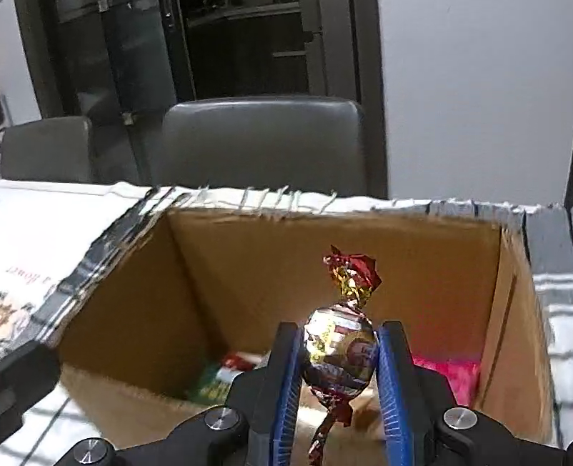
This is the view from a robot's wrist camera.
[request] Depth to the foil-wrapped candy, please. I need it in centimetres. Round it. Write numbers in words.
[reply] eleven centimetres
